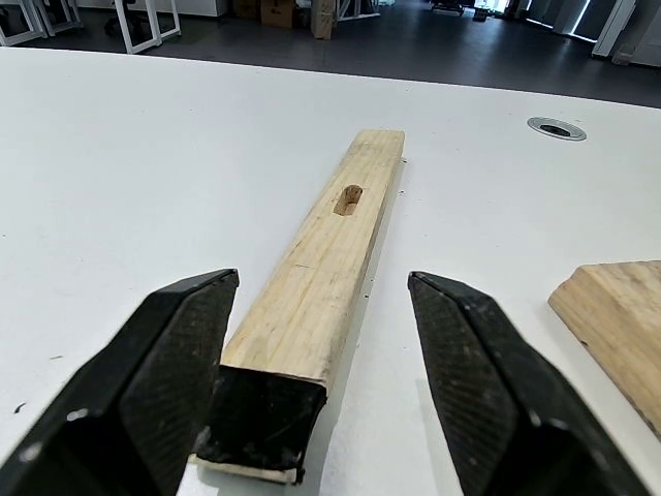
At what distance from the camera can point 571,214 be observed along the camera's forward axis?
21.7cm

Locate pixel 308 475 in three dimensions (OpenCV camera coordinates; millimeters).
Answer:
(-7, 66, 98)

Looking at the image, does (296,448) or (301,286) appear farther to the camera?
(301,286)

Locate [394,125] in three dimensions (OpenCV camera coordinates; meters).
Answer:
(0.061, -0.136, 0.306)

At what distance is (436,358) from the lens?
8.0 centimetres

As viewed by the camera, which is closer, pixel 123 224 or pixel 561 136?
pixel 123 224

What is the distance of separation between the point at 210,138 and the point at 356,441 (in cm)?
24.3

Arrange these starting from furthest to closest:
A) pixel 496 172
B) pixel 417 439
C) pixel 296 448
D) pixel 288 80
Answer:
pixel 288 80 → pixel 496 172 → pixel 417 439 → pixel 296 448

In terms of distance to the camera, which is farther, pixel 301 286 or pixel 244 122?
pixel 244 122

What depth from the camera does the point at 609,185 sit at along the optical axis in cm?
25.4

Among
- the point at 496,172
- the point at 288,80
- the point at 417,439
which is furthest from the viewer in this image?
the point at 288,80

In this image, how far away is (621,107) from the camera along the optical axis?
420 millimetres

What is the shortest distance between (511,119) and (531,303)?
0.284 metres

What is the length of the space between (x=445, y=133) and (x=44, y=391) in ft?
1.095

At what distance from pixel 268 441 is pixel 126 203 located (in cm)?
16.9

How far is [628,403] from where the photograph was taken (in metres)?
0.121

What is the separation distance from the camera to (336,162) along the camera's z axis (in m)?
0.242

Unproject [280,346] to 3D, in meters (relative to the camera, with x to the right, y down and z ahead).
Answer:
(-0.017, 0.027, 0.102)

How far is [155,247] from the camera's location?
163 mm

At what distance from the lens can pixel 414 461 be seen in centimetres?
10.4

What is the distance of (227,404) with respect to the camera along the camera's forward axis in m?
0.092

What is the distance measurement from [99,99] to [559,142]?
44.4 centimetres

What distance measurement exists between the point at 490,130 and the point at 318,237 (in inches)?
10.60
